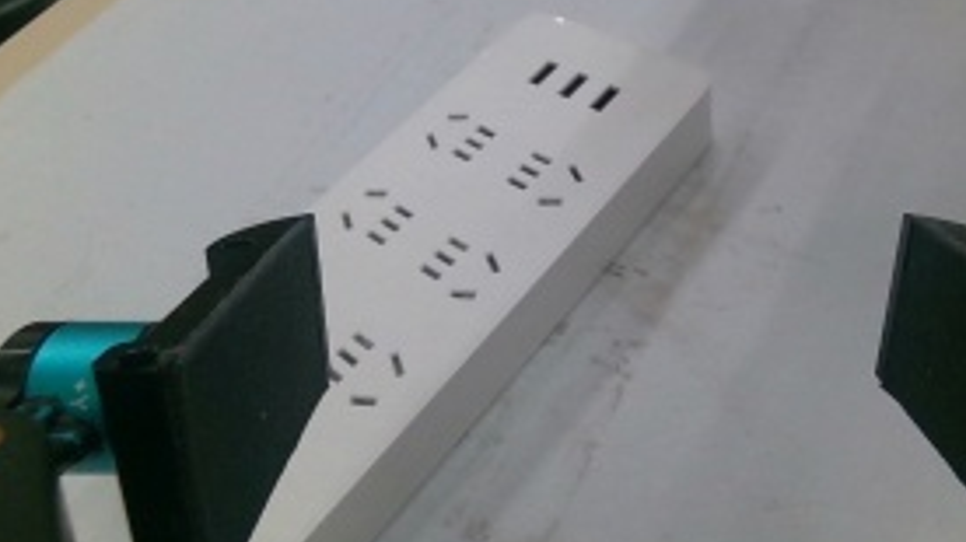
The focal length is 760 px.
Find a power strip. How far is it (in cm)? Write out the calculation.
Location: (481, 218)
Opposite edges: (322, 203), (521, 370)
Apparent size = √((521 - 322)² + (370 - 203)²) = 260 px
Actual size ≈ 8.9 cm
Distance = focal length × actual size / apparent size = 760 × 8.9 / 260 = 26.0 cm
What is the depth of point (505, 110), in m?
0.275
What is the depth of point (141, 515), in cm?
7.3
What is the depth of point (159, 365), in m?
0.069
